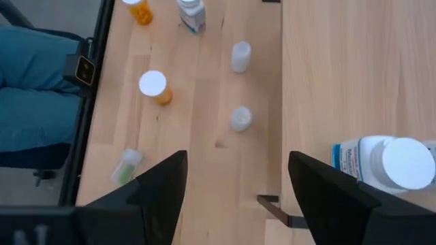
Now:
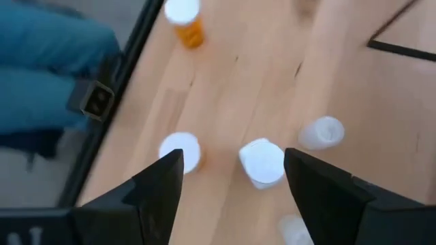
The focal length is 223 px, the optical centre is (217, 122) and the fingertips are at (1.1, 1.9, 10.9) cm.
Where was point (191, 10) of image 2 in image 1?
out of view
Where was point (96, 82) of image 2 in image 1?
[80, 55]
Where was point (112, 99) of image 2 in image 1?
[94, 70]
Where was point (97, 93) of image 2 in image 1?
[83, 64]
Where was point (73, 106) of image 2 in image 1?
[68, 74]
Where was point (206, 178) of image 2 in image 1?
[174, 113]
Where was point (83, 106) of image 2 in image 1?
[75, 72]
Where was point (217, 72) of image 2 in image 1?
[168, 37]
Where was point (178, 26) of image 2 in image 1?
[132, 8]
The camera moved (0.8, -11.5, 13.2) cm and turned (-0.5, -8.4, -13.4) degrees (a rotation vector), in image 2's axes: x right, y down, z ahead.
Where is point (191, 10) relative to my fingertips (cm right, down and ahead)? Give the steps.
Same point in image 1: out of view, so can't triangulate
Estimated depth ≈ 27.1 cm
Right of the camera = (x − centre x) × depth ÷ focal length = (191 − 217) × 27.1 ÷ 223 = -3.2 cm
Down from the camera = (y − centre y) × depth ÷ focal length = (10 − 122) × 27.1 ÷ 223 = -13.6 cm
From the fingertips = (right, down, depth) − fingertips = (-3.2, -13.6, 27.1) − (1.1, 1.9, 10.9) = (-4.3, -15.5, 16.2) cm
Between the fingers? no
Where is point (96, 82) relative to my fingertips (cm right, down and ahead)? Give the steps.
Same point in image 1: (80, 55)
Lens distortion: small
Without the rotation = (80, 55) rotated by (0.5, 8.4, 13.4) degrees = (139, 33)
Parallax in y = 33 − 82 = -49 px
Pixels from centre = 33 − 122 = -89 px
Depth = (focal length × move down − pixels from centre × move ahead) ÷ parallax = (223 × (-11.5) − (-89) × 13.2) ÷ (-49) = (-2564.5 − (-1174.8)) ÷ (-49) = -1389.7 ÷ (-49) = 28.4 cm
Right of the camera ≈ -15.6 cm
Down from the camera ≈ -5.2 cm
From the fingertips = (right, down, depth) − fingertips = (-15.6, -5.2, 28.4) − (1.1, 1.9, 10.9) = (-16.7, -7.1, 17.5) cm
Between the fingers? no
